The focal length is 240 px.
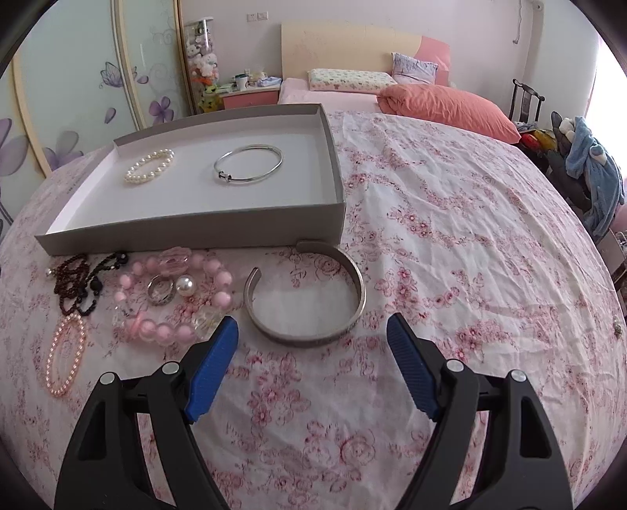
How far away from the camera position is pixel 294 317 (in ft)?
0.415

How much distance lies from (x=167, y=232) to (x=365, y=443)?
16.4 centimetres

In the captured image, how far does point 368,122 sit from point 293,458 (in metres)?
0.365

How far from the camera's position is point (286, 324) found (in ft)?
0.405

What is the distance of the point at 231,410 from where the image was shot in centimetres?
9.4

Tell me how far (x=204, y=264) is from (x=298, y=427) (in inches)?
4.17

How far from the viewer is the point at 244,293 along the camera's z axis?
0.422 feet

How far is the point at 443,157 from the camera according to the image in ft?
0.816

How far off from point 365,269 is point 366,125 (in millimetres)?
240

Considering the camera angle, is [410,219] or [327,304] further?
[410,219]

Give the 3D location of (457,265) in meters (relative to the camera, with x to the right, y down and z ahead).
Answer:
(0.101, 0.008, 0.147)

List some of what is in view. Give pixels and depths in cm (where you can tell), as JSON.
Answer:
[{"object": "wide silver cuff", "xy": [310, 294], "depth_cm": 13.5}, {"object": "flowered tabletop", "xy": [470, 235], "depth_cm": 16.6}, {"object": "thin silver bangle", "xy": [248, 164]}, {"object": "pink bead bracelet", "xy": [173, 298]}, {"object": "white pearl bracelet", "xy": [149, 166]}, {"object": "grey tray", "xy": [196, 230], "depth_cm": 13.7}]

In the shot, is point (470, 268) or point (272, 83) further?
point (272, 83)

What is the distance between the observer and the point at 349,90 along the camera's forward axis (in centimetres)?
137.0

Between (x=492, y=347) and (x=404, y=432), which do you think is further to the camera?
(x=492, y=347)

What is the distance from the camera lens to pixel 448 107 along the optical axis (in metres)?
0.806

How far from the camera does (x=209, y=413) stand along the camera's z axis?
91mm

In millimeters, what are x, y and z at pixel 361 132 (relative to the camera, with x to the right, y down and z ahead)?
(62, -156, 277)
